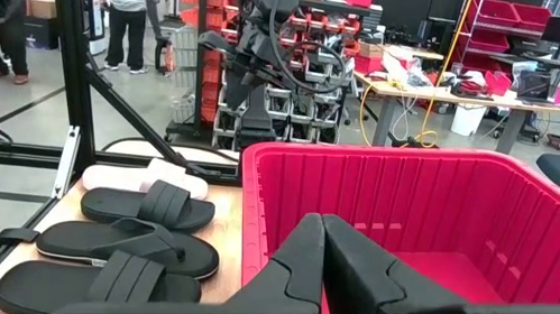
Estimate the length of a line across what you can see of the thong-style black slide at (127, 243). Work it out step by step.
Real size ≈ 27.9 cm
Edges: (43, 232), (218, 255)
Apparent size = √((218 − 43)² + (255 − 232)²) = 177 px
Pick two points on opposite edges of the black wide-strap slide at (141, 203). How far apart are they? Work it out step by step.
Real size ≈ 24.3 cm
Edges: (83, 196), (214, 212)
Apparent size = √((214 − 83)² + (212 − 196)²) = 132 px
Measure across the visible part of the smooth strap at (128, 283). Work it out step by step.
Real size ≈ 7.3 cm
Edges: (98, 273), (152, 291)
Apparent size = √((152 − 98)² + (291 − 273)²) = 57 px
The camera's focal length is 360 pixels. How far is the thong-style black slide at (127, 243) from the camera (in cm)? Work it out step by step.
Distance from the camera = focal length × real size ÷ apparent size = 360 × 27.9 ÷ 177 = 56.7 cm
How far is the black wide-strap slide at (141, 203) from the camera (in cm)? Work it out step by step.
Distance from the camera = focal length × real size ÷ apparent size = 360 × 24.3 ÷ 132 = 66.3 cm
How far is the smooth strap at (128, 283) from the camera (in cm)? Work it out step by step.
Distance from the camera = focal length × real size ÷ apparent size = 360 × 7.3 ÷ 57 = 46.1 cm
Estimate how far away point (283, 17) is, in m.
0.556
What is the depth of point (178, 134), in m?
2.907
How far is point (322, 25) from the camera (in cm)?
215.6
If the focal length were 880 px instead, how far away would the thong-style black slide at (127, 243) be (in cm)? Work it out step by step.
Distance from the camera = focal length × real size ÷ apparent size = 880 × 27.9 ÷ 177 = 138.7 cm
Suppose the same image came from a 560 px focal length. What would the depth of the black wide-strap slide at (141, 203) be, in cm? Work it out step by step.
Distance from the camera = focal length × real size ÷ apparent size = 560 × 24.3 ÷ 132 = 103.1 cm
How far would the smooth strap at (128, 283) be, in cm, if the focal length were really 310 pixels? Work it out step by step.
Distance from the camera = focal length × real size ÷ apparent size = 310 × 7.3 ÷ 57 = 39.7 cm
